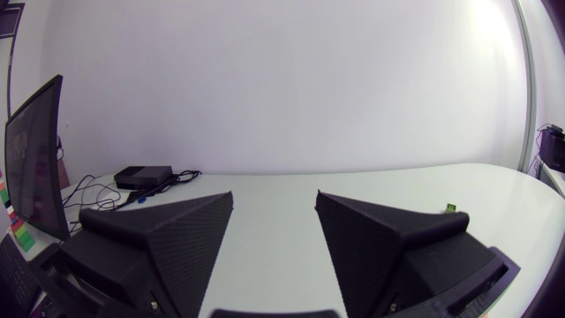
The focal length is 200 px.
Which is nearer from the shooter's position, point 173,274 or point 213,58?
point 173,274

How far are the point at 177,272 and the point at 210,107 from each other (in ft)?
2.22

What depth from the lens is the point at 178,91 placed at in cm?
67.9

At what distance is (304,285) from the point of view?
0.26 m

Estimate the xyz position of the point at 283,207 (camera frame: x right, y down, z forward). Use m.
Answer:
(0.028, 0.165, 0.508)

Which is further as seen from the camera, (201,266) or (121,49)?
(121,49)

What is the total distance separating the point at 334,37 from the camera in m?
0.57

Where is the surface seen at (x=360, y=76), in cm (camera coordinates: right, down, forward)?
(29.0, -22.4, 59.5)

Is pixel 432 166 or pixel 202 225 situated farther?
pixel 432 166

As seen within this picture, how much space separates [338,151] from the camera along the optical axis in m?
0.68

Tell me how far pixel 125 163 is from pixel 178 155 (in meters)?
0.37

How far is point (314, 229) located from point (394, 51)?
24.49 inches

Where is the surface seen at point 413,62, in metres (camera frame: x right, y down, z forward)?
(0.507, -0.294, 0.550)

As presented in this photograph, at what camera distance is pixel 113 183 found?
0.66 meters

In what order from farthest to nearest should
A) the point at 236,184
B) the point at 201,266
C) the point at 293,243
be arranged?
1. the point at 236,184
2. the point at 293,243
3. the point at 201,266

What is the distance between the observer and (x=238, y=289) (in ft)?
0.86

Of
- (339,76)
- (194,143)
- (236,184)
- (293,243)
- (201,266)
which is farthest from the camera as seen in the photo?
(194,143)

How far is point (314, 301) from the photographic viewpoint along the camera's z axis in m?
0.23

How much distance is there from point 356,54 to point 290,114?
1.005 feet

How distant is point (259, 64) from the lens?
0.62 m

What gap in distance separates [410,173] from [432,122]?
0.23 m

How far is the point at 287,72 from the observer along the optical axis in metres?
0.62

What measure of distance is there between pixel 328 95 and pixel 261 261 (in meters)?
0.52
